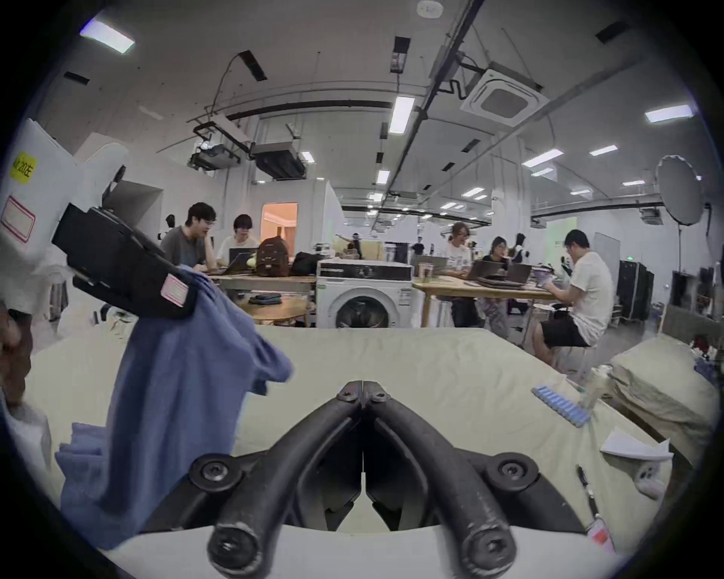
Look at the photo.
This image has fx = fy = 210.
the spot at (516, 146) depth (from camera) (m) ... 4.51
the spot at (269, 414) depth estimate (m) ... 0.37
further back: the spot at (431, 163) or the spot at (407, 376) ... spot at (431, 163)
